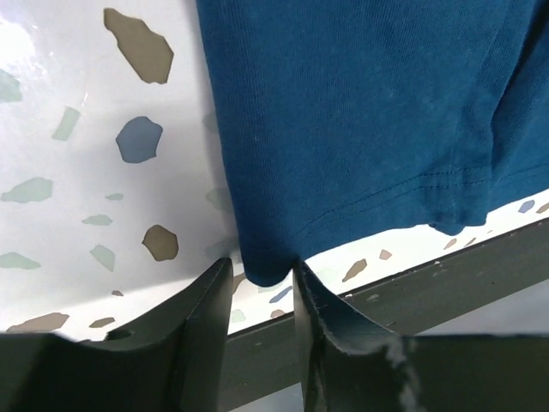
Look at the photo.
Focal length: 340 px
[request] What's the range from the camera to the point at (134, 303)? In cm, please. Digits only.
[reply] 14.6
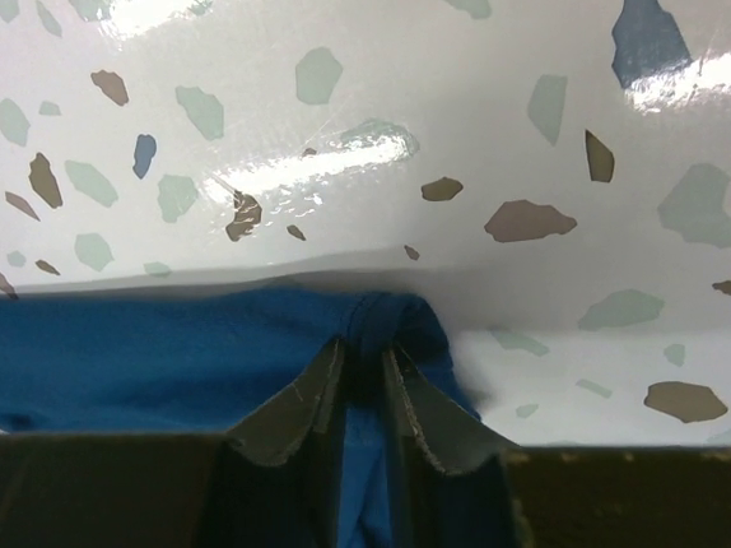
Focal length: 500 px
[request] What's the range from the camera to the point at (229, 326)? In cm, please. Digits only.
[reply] 17.0
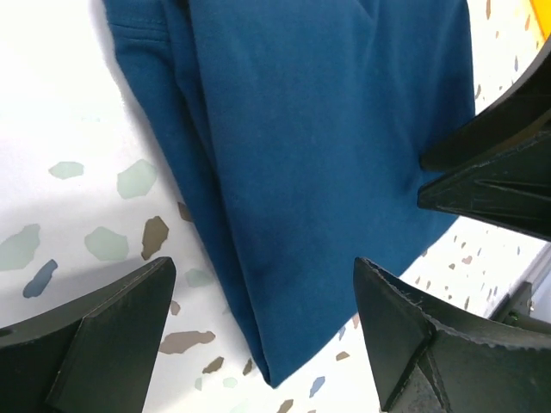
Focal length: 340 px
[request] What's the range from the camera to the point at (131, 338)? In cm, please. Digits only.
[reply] 10.4
